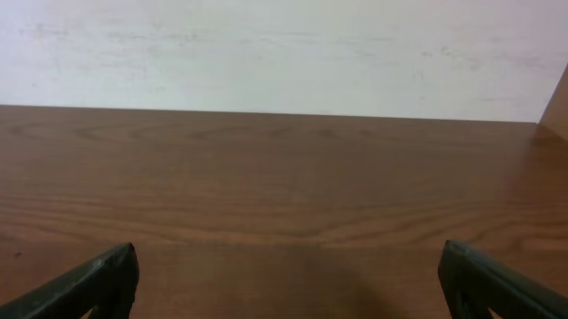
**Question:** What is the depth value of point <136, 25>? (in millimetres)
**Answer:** 524 mm.

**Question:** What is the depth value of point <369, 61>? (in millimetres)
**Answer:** 551 mm.

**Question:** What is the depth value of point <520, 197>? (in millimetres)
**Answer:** 413 mm.

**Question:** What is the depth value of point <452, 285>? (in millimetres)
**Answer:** 86 mm.

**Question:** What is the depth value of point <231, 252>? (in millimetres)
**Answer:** 314 mm.

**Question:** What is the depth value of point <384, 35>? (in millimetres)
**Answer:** 526 mm.

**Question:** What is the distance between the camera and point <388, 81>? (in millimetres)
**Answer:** 570 mm.

